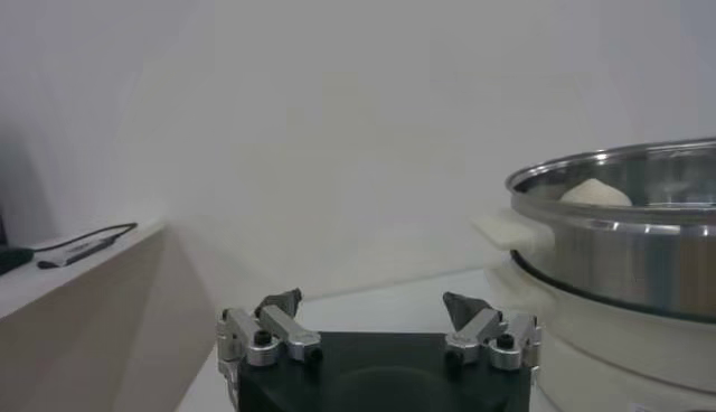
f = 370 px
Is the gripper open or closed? It is open.
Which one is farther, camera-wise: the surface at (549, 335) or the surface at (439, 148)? The surface at (439, 148).
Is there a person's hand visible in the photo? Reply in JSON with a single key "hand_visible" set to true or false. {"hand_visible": false}
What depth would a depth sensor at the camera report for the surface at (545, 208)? About 29.9 centimetres.
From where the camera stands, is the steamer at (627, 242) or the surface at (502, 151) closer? The steamer at (627, 242).
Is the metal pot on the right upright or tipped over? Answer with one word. Upright
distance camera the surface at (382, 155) About 65.1 centimetres.
